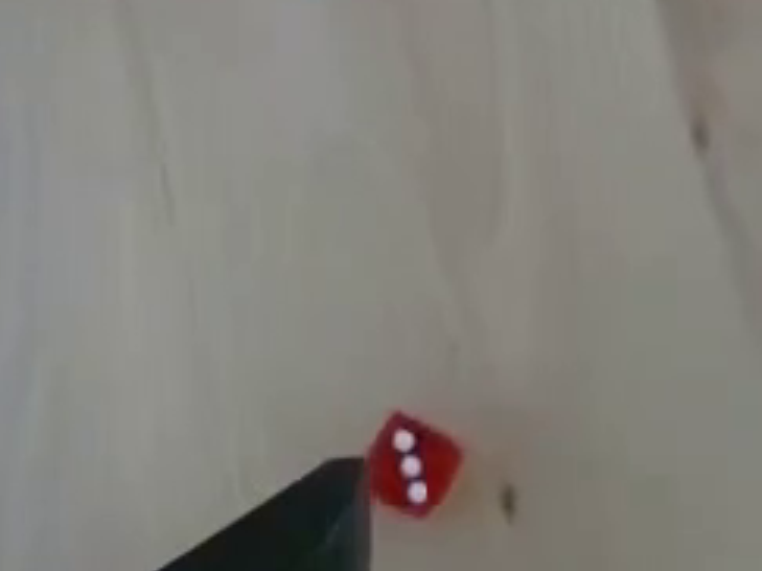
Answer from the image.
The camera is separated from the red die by 19 centimeters.
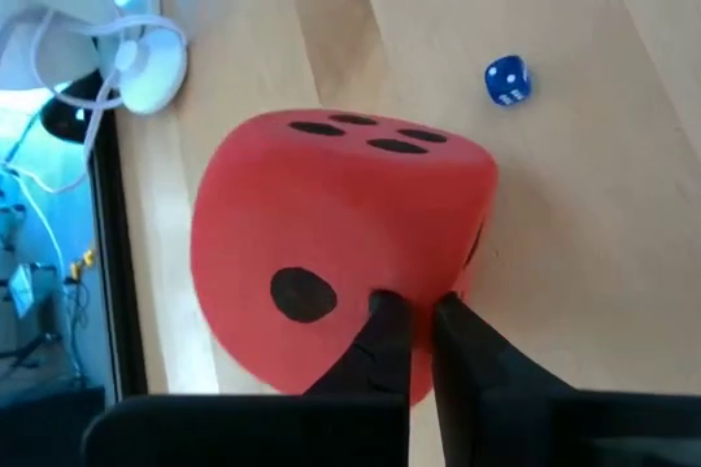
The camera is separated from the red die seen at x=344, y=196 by 10 centimeters.
